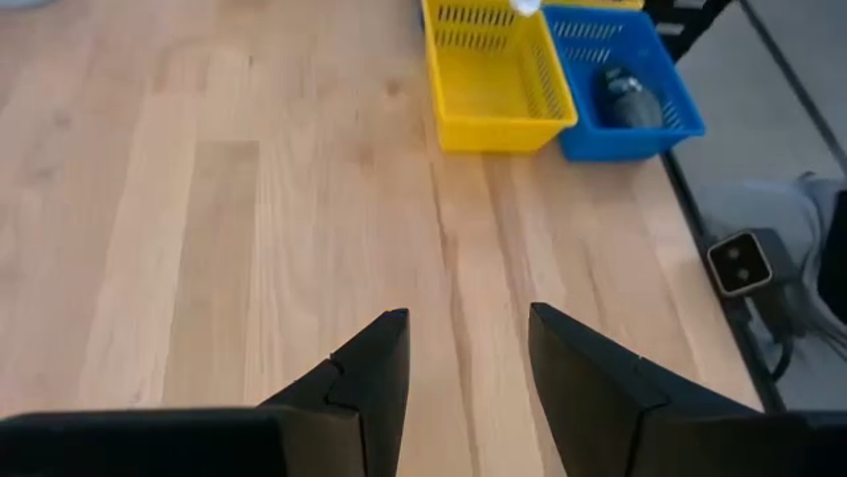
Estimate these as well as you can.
- Is moving the gripper left a move toward the yellow basket located at (x=500, y=92)? Write 1 for yes and 0 for no.
= 0
- For the gripper to reach the blue basket located at (x=601, y=35), is the correct image-space direction down or up?
= up
- which way should the gripper go, right or left, to line up with the blue basket located at (x=601, y=35)?
= right
- Considering only vertical motion in the image, which direction moves the gripper away from the yellow basket located at (x=500, y=92)?
= down
